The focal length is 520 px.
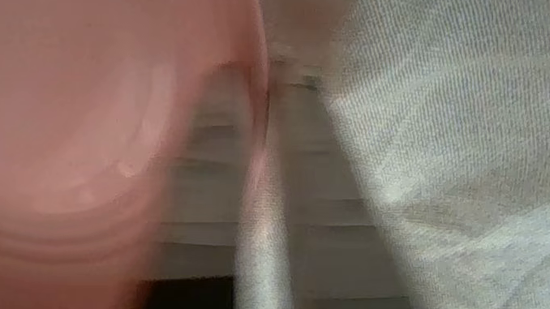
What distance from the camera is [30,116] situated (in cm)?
18.2

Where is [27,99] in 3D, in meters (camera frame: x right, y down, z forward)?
(-0.089, -0.019, 0.178)

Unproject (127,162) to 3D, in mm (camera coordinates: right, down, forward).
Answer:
(-53, 3, 183)

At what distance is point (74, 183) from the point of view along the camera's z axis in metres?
0.19

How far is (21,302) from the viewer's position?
18.2 cm

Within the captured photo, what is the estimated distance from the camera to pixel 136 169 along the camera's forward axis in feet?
0.60

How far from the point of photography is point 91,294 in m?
0.18

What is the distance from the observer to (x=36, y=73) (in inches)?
6.72

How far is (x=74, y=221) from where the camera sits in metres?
0.19

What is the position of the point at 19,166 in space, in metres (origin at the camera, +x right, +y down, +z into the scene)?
(-0.098, 0.005, 0.192)

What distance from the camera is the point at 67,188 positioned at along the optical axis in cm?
19.2

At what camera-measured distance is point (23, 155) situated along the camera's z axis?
0.623ft
